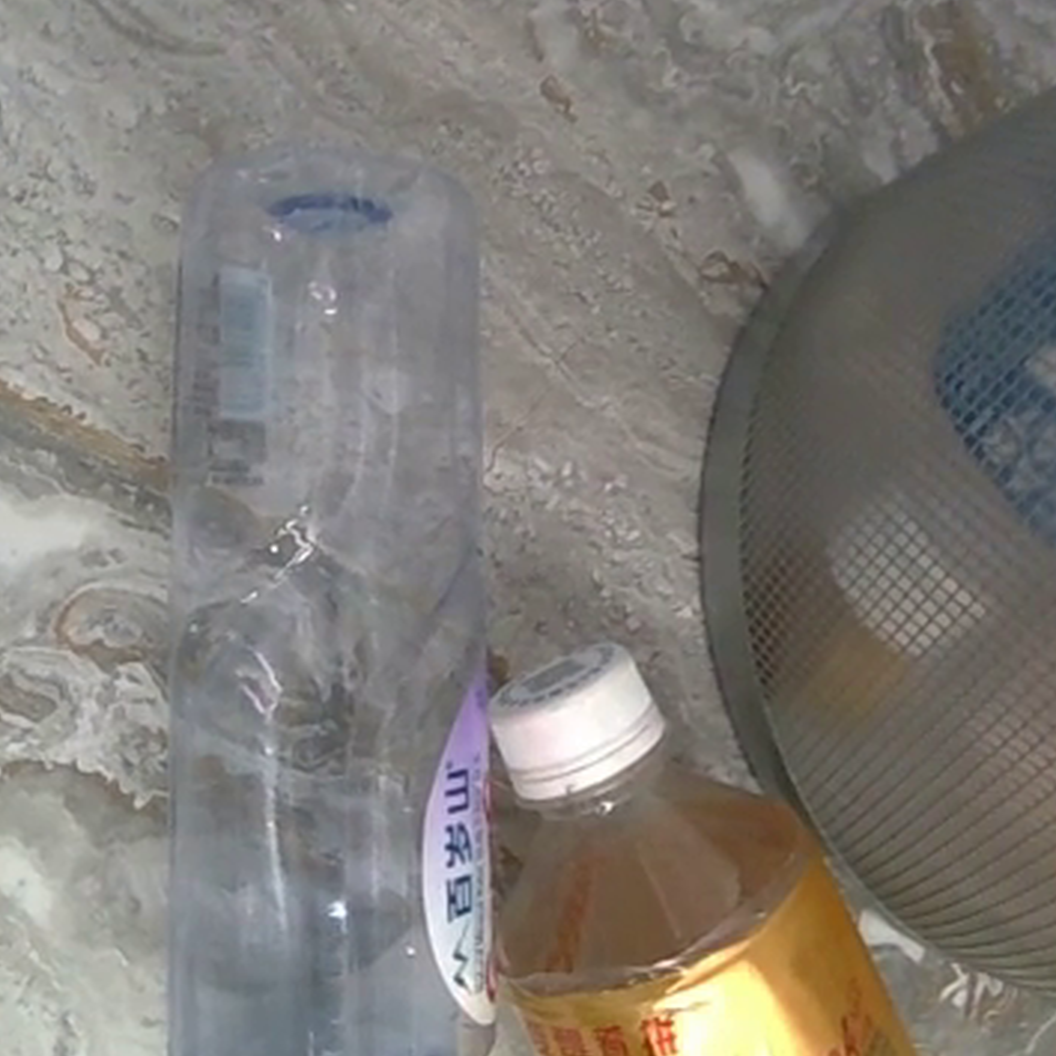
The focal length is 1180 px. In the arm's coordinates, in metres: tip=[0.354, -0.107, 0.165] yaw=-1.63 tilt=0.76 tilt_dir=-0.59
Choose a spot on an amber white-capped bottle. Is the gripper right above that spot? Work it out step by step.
Amber white-capped bottle: at (675, 923)
Spot straight below the gripper: (243, 730)
Gap right in the image: about 0.071 m
Gap up in the image: about -0.033 m
Image right, in the arm's axes = (cos(yaw), sin(yaw)) = (cos(-1.63), sin(-1.63)) = (-0.059, -0.998)
Image up, in the arm's axes = (-sin(yaw), cos(yaw)) = (0.998, -0.059)
Move = gap right * image right + gap up * image up = 0.071 * (-0.059, -0.998) + (-0.033) * (0.998, -0.059) = (-0.037, -0.069) m
Target = tip + move = (0.354, -0.107) + (-0.037, -0.069) = (0.317, -0.176) m
Distance to move = sqrt((-0.037)^2 + (-0.069)^2) = 0.078 m
Lined up (within 0.02 m)? 0.078 >= 0.02, so no
